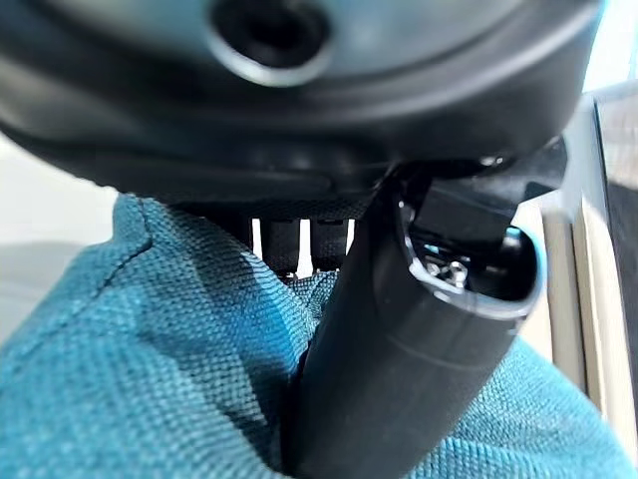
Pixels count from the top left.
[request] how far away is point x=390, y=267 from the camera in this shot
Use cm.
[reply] 5.8 cm
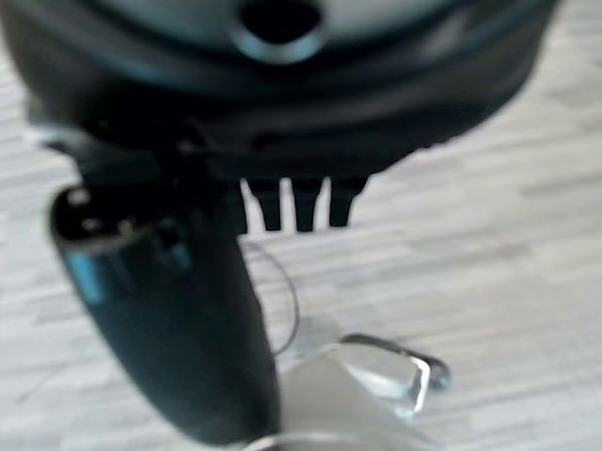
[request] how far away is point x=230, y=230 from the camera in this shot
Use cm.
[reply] 8.3 cm
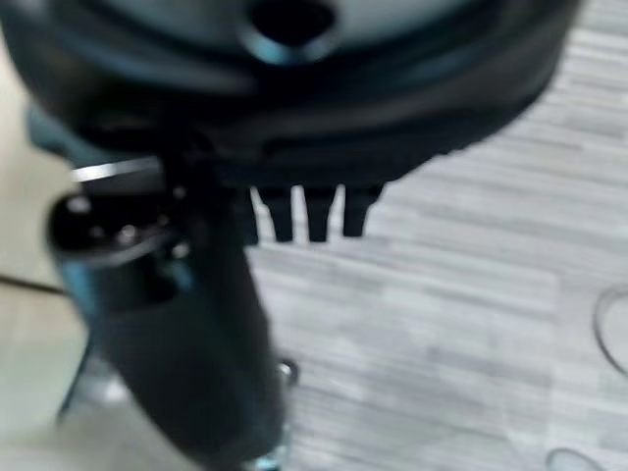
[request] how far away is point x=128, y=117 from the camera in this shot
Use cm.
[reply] 5.3 cm
